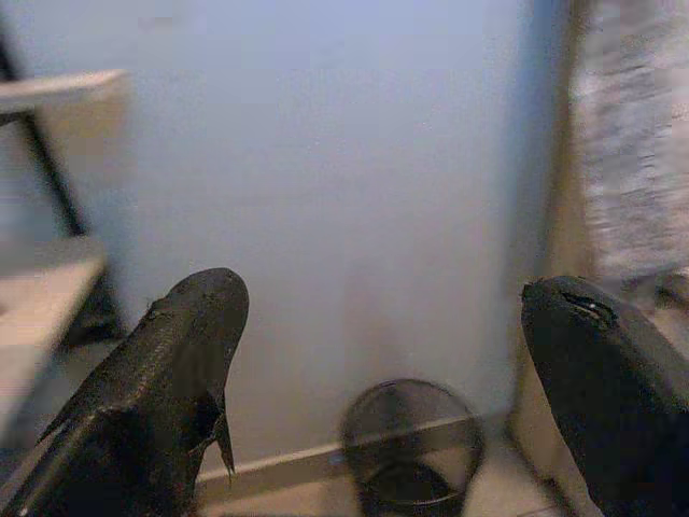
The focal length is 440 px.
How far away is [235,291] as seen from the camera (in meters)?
0.09

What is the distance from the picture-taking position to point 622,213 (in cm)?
57.5

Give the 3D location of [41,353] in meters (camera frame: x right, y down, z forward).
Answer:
(-0.272, 0.082, 0.384)

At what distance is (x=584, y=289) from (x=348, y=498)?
93.9 cm

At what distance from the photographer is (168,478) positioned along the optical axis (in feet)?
0.22

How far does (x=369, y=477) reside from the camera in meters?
0.92

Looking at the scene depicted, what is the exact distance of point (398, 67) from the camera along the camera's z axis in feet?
2.04

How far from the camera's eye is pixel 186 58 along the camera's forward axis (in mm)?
543

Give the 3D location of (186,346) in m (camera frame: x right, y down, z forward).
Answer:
(-0.026, 0.014, 0.069)

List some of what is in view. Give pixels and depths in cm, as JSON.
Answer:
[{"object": "bin", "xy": [415, 447], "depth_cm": 94.6}]

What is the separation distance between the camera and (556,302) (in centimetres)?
8.4

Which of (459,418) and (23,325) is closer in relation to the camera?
(23,325)

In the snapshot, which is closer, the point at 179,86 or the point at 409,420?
the point at 179,86

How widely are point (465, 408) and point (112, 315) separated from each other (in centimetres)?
71.7

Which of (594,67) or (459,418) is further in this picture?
(459,418)

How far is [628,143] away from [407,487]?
0.74 metres

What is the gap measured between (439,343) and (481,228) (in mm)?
243

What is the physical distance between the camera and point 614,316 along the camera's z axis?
2.88 inches
